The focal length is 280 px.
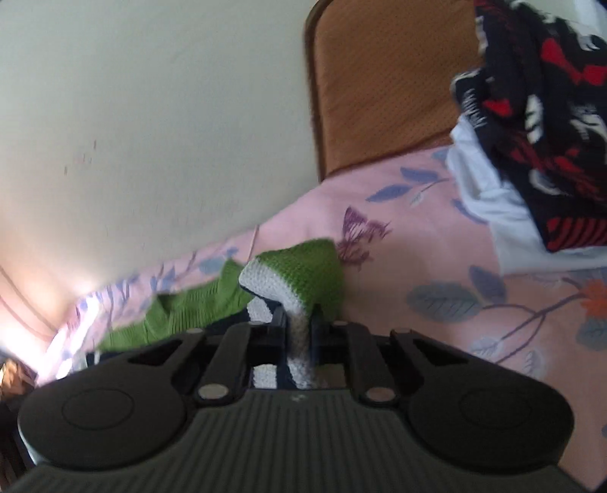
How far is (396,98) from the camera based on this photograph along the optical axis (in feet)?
0.630

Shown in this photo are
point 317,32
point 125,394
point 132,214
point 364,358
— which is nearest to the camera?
point 125,394

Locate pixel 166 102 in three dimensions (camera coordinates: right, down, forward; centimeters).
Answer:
(-12.6, -13.7, 21.2)

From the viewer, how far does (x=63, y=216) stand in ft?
0.991

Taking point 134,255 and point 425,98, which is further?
point 134,255

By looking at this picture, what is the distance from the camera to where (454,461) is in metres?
0.035

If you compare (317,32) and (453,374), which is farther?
(317,32)

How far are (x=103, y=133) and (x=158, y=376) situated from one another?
29.5 centimetres

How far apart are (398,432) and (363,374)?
2.0 centimetres

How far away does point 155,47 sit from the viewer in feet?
0.590

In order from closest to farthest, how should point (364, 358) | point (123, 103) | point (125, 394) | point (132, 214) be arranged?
point (125, 394) → point (364, 358) → point (123, 103) → point (132, 214)

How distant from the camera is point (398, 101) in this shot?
0.193 m

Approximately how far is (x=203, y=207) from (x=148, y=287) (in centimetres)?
17.0

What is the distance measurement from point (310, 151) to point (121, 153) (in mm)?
202

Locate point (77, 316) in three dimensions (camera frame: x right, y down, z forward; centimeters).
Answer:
(-47.7, 13.8, 44.5)

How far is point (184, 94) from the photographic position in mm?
208

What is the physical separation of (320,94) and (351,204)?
3.97 inches

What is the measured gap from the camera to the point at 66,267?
1.198 ft

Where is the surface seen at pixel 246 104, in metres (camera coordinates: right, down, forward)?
(-0.048, -0.123, 0.211)

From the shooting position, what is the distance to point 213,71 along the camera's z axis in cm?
19.5

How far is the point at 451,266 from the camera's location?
190 millimetres

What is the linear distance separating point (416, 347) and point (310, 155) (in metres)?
0.190
